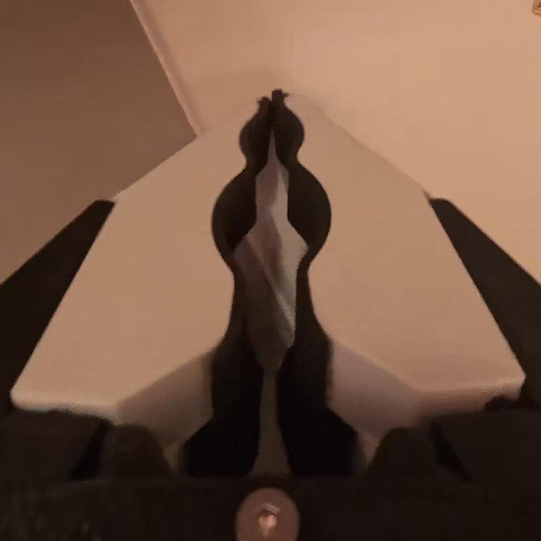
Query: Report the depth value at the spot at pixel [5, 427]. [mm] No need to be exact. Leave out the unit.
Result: 67
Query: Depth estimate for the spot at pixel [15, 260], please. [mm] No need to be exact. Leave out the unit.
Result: 151
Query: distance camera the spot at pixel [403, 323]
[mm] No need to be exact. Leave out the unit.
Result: 77
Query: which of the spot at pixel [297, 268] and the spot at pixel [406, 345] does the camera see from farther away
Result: spot at pixel [297, 268]
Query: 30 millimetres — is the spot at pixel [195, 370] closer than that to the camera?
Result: nope
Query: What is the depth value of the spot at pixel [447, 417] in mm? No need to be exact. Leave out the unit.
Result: 68
